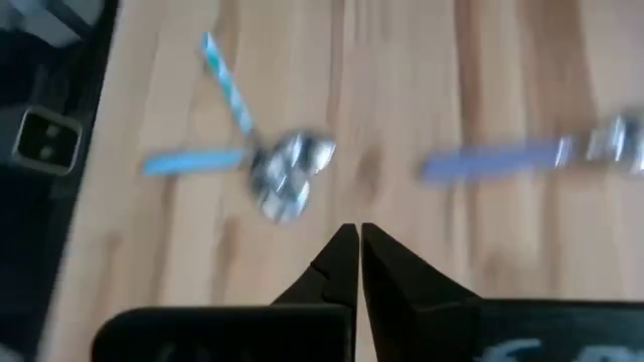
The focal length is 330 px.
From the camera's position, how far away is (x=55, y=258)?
0.275m

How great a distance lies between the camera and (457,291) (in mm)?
63

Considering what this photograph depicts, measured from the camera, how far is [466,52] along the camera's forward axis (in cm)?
24.8

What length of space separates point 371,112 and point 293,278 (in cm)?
13.7

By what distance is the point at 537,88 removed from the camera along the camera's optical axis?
23.2 cm

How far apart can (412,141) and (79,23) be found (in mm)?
354

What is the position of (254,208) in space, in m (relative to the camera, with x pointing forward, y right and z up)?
(0.252, -0.057, -0.020)

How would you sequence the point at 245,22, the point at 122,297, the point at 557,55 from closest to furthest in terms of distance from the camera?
the point at 557,55 < the point at 122,297 < the point at 245,22

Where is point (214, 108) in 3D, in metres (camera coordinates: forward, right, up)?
(0.279, -0.097, 0.064)

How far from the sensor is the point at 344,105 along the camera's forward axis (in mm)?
257

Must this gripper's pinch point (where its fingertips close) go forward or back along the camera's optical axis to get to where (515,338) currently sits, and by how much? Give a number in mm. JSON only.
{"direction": "back", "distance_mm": 74}

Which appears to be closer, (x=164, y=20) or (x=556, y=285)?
(x=556, y=285)

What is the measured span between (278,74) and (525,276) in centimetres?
23.6

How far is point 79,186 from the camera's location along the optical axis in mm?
287

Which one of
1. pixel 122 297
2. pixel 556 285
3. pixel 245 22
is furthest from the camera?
pixel 245 22

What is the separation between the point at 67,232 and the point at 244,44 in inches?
8.82

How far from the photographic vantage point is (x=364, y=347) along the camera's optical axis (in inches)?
8.51

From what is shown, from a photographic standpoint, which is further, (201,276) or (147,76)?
(147,76)

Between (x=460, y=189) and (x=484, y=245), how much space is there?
0.041m

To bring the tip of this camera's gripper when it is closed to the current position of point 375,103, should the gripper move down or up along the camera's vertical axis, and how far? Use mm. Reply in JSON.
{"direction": "up", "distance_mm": 80}

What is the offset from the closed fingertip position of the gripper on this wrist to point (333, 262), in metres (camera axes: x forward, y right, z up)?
(-0.035, -0.009, 0.000)

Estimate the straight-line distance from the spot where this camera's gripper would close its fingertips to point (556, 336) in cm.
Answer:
7.5

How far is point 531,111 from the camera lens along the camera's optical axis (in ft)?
0.753

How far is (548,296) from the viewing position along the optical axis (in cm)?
20.3

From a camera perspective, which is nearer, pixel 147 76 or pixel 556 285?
pixel 556 285

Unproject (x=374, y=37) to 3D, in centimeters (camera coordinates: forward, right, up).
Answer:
(26.6, 3.8, 11.8)

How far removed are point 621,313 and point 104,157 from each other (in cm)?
34.6
